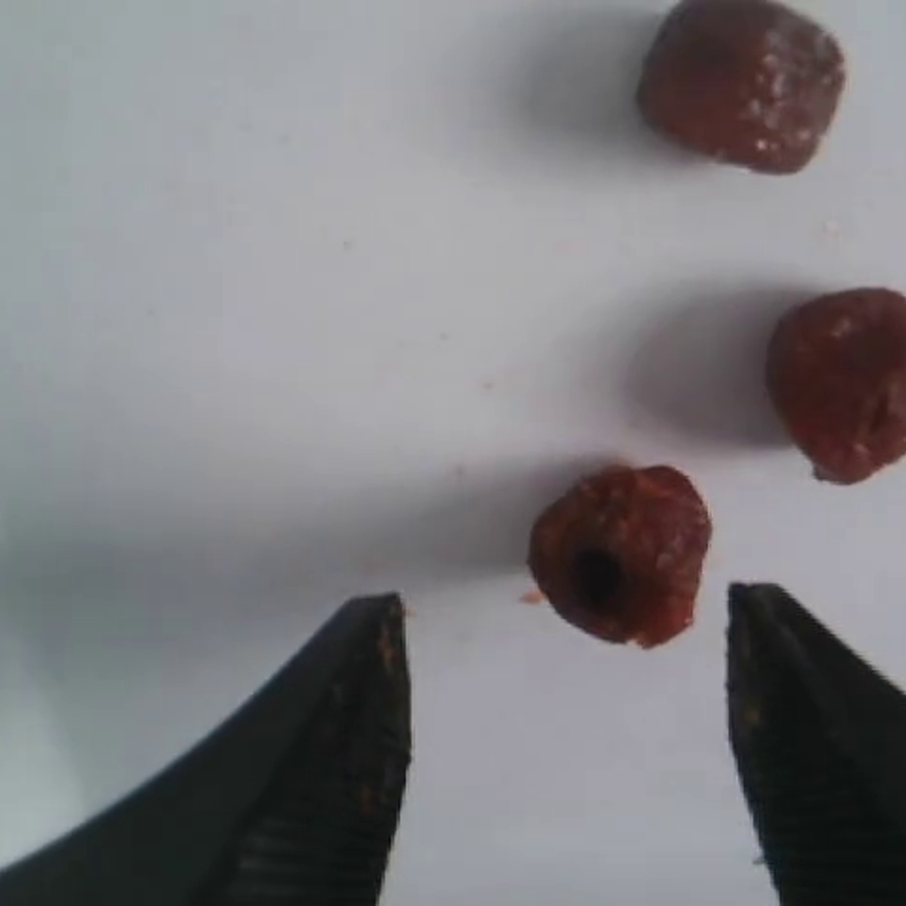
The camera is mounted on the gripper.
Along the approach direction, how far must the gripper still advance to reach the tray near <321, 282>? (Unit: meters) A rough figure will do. 0.04m in the pointing direction.
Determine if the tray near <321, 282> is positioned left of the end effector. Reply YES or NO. YES
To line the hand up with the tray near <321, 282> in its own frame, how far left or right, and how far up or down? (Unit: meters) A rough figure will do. It's 0.04m left and 0.04m up.
